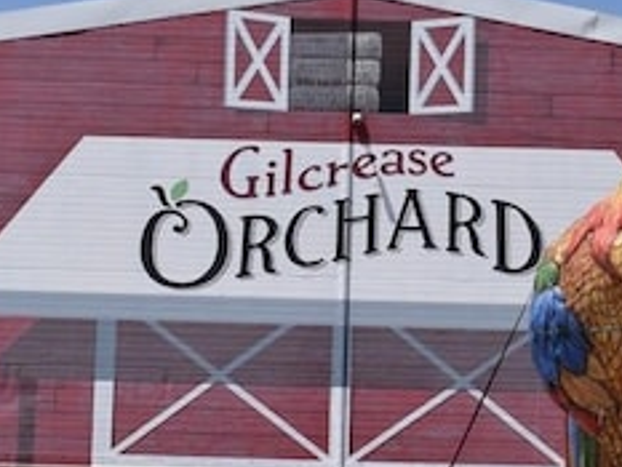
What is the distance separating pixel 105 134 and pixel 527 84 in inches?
195

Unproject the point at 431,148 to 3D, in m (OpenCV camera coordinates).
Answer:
(1.40, -1.00, 21.37)

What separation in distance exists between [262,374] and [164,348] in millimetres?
1175

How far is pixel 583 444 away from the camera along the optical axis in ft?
52.2

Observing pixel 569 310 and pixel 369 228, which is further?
pixel 369 228

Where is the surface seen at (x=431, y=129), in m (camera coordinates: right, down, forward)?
(1.40, -1.22, 21.41)

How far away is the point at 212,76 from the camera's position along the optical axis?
2153 centimetres

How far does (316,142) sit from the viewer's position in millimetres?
21436

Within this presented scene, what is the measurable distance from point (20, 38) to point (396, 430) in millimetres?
6333

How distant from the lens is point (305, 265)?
2127 cm

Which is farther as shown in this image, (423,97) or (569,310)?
(423,97)

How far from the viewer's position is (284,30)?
2157cm

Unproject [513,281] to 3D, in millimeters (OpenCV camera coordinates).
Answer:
(2341, 555, 21165)

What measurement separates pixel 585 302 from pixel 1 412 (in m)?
8.80

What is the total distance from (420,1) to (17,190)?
17.0 feet

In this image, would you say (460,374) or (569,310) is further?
(460,374)

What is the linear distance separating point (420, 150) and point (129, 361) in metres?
4.14

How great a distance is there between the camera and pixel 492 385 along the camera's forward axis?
21059 mm

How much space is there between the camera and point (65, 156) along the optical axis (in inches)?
846

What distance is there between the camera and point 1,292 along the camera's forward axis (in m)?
21.3

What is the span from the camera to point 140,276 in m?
21.3
